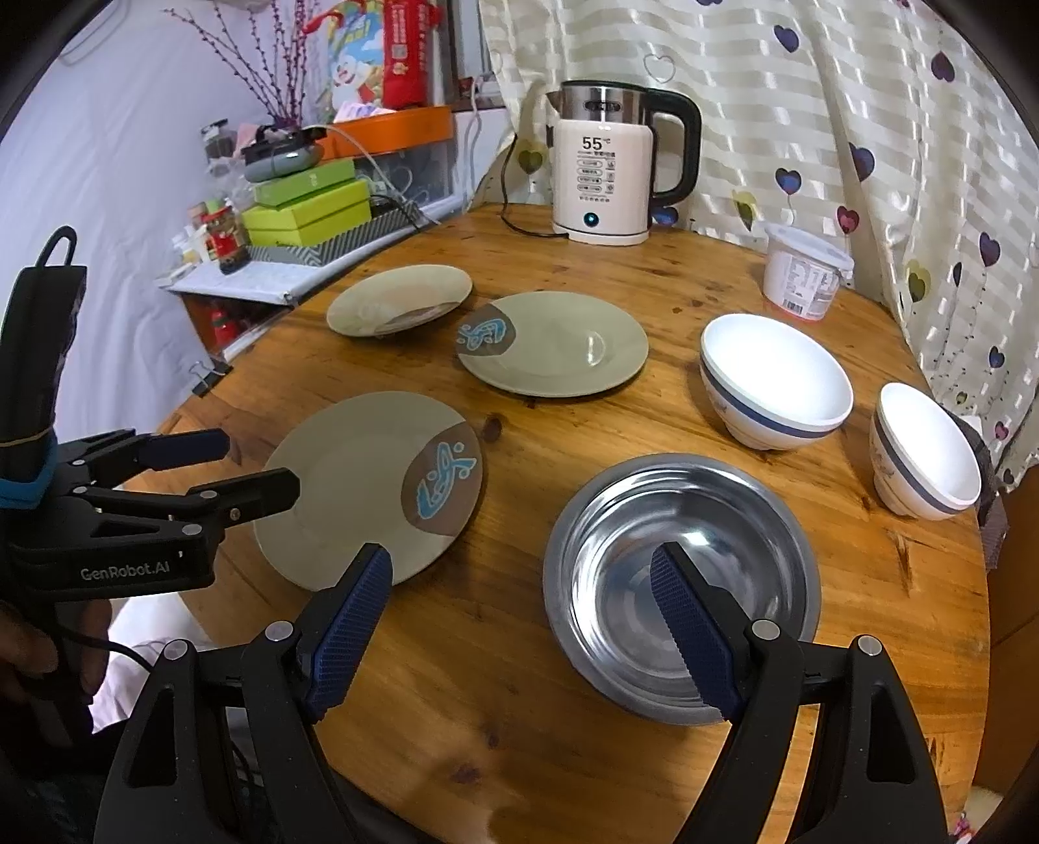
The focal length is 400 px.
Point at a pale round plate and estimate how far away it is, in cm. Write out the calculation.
Position in the image: (550, 344)
Edge pixels: (456, 344), (647, 344)
Apparent size = 647 − 456 = 191 px
Actual size ≈ 14.9 cm
Distance = focal length × actual size / apparent size = 400 × 14.9 / 191 = 31.2 cm
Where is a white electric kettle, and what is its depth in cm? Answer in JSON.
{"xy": [604, 136], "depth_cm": 38.5}
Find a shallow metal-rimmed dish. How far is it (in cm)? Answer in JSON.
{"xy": [745, 540], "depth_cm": 17.8}
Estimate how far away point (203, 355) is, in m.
0.916
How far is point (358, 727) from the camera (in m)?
0.140
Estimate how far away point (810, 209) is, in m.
0.451
